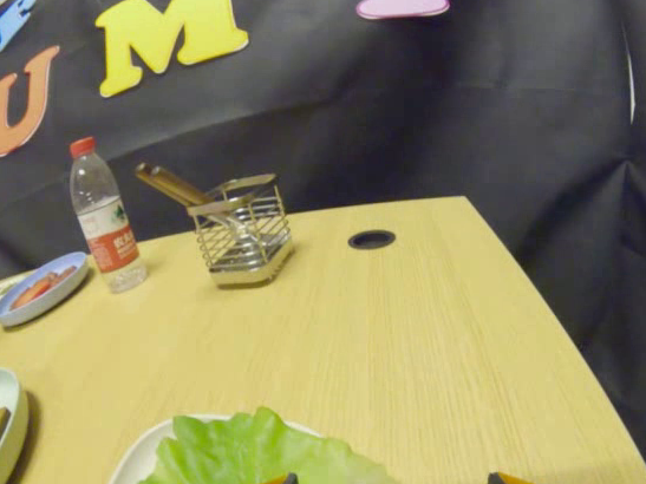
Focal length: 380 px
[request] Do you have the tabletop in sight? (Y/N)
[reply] Y
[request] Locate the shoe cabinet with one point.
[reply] not in the image
